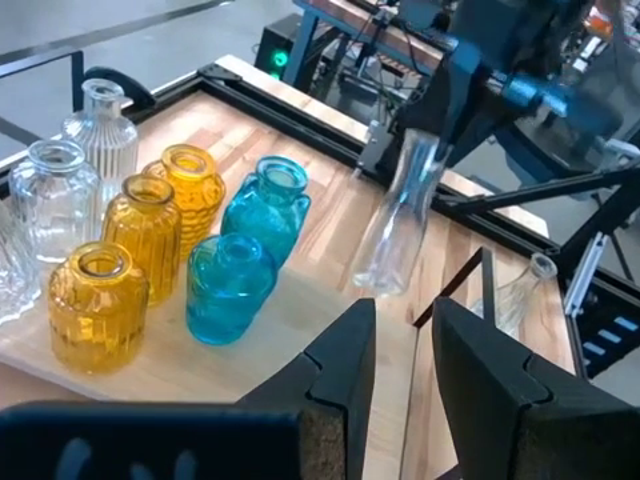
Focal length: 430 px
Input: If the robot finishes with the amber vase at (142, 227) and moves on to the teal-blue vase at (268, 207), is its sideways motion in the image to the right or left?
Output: right
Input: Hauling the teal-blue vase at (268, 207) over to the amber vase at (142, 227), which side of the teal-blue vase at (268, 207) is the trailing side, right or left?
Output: right
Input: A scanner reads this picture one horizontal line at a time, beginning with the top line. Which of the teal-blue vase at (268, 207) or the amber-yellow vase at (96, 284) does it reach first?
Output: the teal-blue vase
